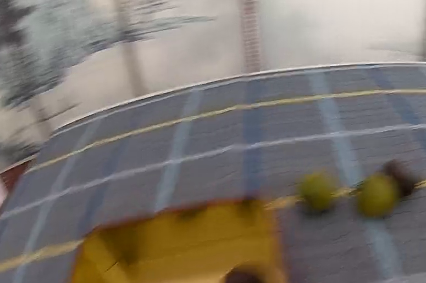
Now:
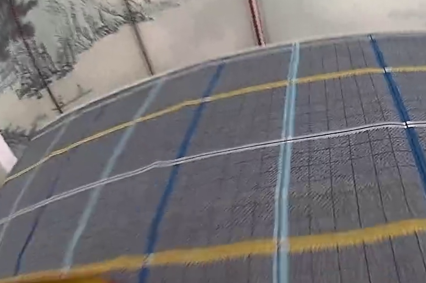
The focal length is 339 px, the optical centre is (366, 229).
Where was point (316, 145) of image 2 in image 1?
[362, 137]
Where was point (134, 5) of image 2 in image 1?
[133, 23]
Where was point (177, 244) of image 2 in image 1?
[280, 195]
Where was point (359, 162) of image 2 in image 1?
[394, 147]
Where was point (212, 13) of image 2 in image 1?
[211, 38]
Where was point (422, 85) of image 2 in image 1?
[419, 103]
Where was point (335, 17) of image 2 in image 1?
[321, 48]
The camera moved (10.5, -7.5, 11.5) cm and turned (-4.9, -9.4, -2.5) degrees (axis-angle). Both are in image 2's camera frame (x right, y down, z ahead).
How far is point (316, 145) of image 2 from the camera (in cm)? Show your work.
Match in image 1: (362, 137)
Lens distortion: small
Without the rotation = (362, 137) rotated by (4.9, 9.4, 2.5) degrees = (424, 105)
Parallax in x = 424 - 316 = 108 px
Pixels from centre = 424 - 366 = 58 px
Depth = (focal length * move right - pixels from centre * move ahead) / parallax = (339 * 10.5 - 58 * 11.5) / 108 = (3559.5 - 667) / 108 = 2892.5 / 108 = 26.8 cm
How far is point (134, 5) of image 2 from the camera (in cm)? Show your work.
Match in image 1: (133, 23)
Lens distortion: too large to triangulate
Depth: about 65.3 cm
